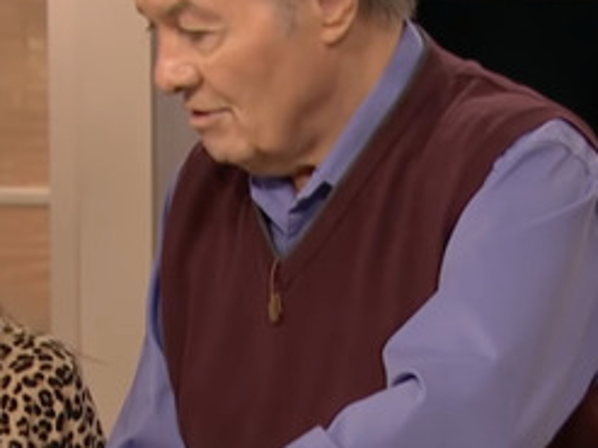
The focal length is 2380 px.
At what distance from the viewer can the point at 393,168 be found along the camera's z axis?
187 centimetres

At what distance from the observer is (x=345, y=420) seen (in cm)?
164

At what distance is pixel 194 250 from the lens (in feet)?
6.64

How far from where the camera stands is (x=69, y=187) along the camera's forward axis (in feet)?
13.6

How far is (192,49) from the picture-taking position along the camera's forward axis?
5.98 feet

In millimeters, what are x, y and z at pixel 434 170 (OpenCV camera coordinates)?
(104, -41, 1840)

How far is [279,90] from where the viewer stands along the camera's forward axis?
1.85 meters

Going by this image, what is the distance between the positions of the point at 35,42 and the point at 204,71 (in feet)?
8.02

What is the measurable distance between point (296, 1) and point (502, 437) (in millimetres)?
390

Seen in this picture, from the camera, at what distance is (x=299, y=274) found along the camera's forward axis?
1.91m

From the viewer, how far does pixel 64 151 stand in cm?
413

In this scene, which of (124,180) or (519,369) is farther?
(124,180)

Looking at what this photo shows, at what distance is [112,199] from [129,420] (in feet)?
6.89

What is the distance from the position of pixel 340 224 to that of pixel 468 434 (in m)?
0.31

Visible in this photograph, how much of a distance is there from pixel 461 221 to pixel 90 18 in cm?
240

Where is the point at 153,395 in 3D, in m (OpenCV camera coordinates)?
(-0.12, 0.15, 2.02)

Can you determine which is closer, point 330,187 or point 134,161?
point 330,187

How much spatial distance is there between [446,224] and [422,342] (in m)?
0.18

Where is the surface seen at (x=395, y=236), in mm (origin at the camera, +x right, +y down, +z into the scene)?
(75, 10, 1853)

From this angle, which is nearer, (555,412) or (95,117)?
(555,412)

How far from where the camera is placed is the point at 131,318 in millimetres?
4096
